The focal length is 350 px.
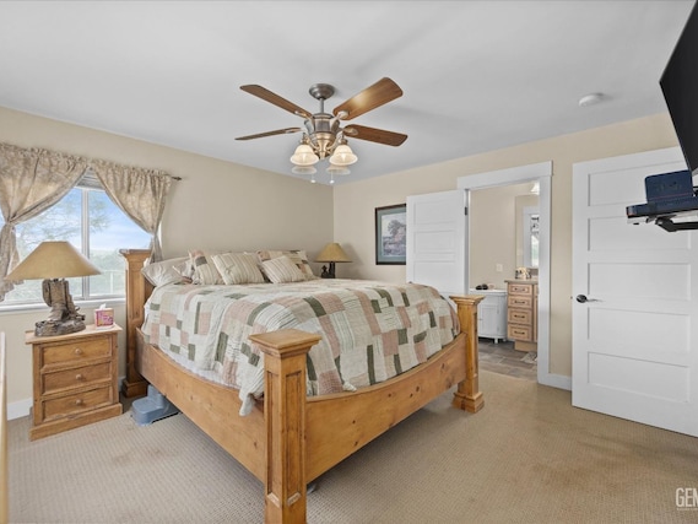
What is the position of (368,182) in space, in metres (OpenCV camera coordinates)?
(0.26, -1.11, 4.85)

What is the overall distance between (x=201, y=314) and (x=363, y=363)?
3.52 feet

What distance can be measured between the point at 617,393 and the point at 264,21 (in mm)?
3508

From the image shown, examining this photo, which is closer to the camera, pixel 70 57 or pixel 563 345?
pixel 70 57

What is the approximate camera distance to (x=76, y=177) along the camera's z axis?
2.76 metres

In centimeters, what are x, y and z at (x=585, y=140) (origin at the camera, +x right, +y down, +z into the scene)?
(208, -107, 317)

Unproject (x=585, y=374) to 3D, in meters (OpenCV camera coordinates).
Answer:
(1.93, 0.92, 2.94)

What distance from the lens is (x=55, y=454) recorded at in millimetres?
2064

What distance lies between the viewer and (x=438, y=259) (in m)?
4.05

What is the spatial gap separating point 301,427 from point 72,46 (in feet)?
7.61

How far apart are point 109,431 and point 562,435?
317 cm

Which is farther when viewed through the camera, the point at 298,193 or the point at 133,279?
the point at 298,193

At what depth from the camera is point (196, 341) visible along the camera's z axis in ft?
6.92

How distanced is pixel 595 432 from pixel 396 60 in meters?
2.83

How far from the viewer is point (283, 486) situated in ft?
4.65

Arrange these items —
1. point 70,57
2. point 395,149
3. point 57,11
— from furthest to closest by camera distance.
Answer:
1. point 395,149
2. point 70,57
3. point 57,11

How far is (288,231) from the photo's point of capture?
459cm

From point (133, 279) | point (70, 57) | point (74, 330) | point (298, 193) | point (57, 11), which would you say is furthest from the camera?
point (298, 193)

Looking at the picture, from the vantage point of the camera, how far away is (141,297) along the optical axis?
3036 mm

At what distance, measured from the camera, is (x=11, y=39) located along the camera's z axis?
175cm

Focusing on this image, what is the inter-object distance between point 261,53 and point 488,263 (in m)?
4.67

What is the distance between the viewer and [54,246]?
7.55 feet

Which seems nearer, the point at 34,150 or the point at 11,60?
the point at 11,60
